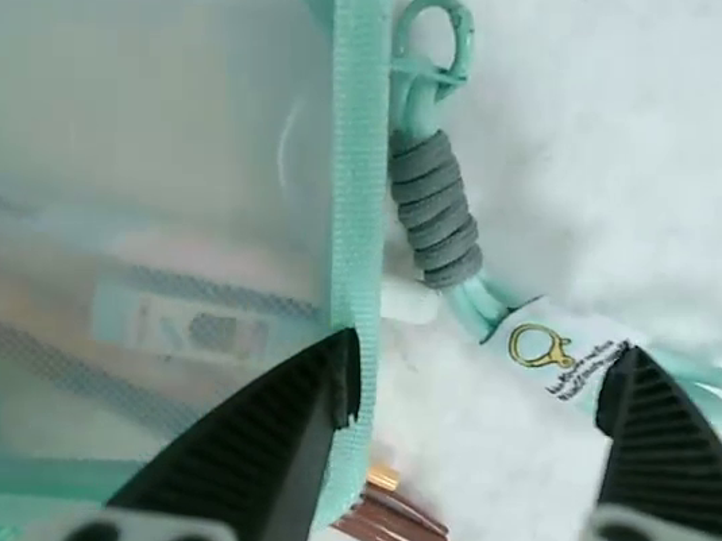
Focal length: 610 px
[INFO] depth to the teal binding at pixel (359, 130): 4.9 inches
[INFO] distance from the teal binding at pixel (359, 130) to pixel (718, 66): 3.6 inches
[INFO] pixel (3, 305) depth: 6.5 inches
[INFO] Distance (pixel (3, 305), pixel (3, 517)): 2.1 inches
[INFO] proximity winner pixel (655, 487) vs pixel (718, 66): pixel (655, 487)
